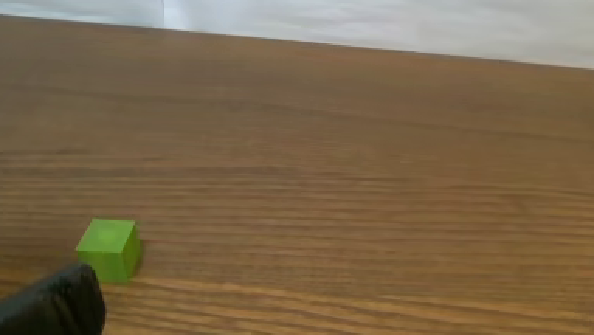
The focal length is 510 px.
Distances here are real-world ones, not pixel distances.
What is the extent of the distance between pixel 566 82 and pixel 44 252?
55.9 cm

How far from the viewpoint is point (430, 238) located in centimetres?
35.9

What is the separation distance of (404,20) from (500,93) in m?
0.149

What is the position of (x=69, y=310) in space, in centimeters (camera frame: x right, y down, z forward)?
(-3.9, 2.5, 9.3)

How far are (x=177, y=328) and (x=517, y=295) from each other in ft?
0.681

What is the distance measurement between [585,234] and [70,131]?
1.403 ft

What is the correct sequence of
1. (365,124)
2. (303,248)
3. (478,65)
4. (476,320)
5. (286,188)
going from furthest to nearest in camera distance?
1. (478,65)
2. (365,124)
3. (286,188)
4. (303,248)
5. (476,320)

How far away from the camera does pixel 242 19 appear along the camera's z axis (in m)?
0.627

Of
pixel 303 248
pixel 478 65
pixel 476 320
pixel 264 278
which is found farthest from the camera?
pixel 478 65

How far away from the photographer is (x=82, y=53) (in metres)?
0.576

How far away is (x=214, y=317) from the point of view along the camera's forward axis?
30.3 cm

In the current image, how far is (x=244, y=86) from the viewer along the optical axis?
0.533 metres

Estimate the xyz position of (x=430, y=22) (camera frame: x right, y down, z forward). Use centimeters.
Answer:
(16.4, -17.8, 60.0)

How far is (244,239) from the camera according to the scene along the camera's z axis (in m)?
0.355

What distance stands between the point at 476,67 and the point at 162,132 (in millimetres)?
374

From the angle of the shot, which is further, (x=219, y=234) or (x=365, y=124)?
(x=365, y=124)

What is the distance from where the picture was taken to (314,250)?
1.141 feet

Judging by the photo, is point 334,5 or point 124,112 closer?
point 124,112

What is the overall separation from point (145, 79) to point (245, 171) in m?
0.190

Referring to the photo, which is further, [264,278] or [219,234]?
[219,234]

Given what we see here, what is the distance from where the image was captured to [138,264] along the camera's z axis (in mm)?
336

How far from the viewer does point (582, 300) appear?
313 mm

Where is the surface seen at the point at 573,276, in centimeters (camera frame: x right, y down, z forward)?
(18.7, 7.4, 33.0)
